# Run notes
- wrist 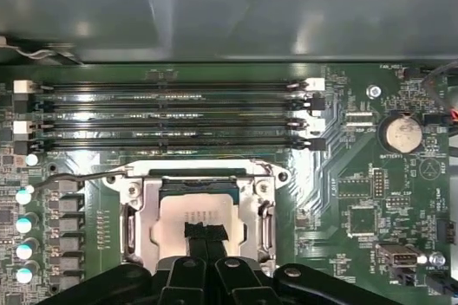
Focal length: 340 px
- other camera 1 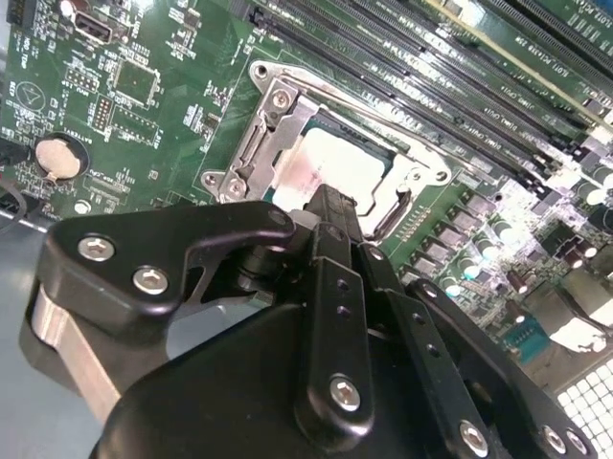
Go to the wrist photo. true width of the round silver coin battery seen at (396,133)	2.0 cm
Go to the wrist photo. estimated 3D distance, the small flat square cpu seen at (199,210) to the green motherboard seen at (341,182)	8.2 cm
